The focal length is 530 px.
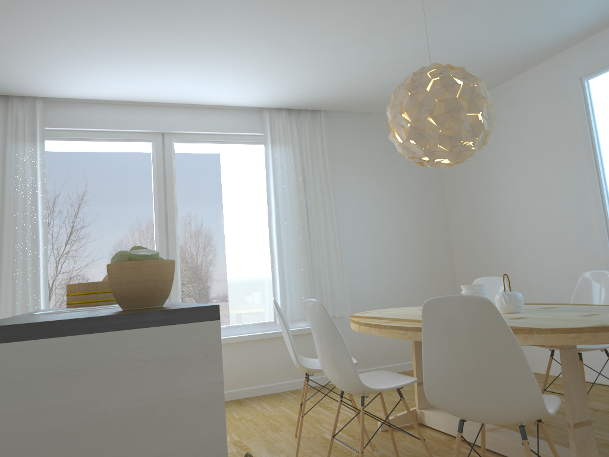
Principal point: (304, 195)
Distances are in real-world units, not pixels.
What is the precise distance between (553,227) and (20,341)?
4363 mm

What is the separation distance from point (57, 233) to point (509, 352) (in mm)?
3907

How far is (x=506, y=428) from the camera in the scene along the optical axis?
322cm

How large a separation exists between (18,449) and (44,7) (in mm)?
2709

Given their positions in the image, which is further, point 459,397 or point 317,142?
point 317,142

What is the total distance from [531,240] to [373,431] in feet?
7.87

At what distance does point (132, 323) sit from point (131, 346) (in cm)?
6

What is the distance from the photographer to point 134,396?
1.28 meters

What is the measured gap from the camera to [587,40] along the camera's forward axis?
13.8 ft

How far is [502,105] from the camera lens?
5.08m

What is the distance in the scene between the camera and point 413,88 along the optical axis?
3026mm

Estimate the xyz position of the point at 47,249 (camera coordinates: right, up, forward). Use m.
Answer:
(-2.12, -0.45, 4.33)

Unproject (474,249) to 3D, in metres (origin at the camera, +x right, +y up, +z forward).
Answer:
(1.78, -0.56, 5.49)

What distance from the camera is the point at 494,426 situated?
9.69 ft

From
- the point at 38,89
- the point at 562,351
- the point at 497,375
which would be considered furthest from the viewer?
the point at 38,89

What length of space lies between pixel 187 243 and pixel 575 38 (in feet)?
12.2

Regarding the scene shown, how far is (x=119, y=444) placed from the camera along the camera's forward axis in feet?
4.09

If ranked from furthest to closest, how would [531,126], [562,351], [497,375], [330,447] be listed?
[531,126] → [330,447] → [562,351] → [497,375]

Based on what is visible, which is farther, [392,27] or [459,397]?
[392,27]

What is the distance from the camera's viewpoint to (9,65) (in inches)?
150

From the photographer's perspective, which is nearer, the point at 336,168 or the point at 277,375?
the point at 277,375

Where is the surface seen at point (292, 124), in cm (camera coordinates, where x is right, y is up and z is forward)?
(-12, 71, 532)

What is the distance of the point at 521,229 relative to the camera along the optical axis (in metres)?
4.89
